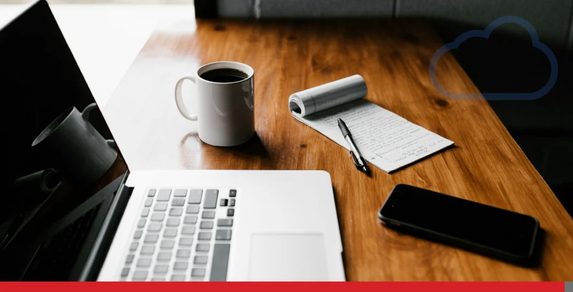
1. Tell me how wide the white coffee mug at (221, 105) is.
Maybe 8.8 cm.
2. Roughly how long would you say the smartphone is?
About 13.7 cm.
3. How far are the notepad at (364, 124) and the curled paper page at (327, 96) from each other?
The distance is about 5.9 cm.
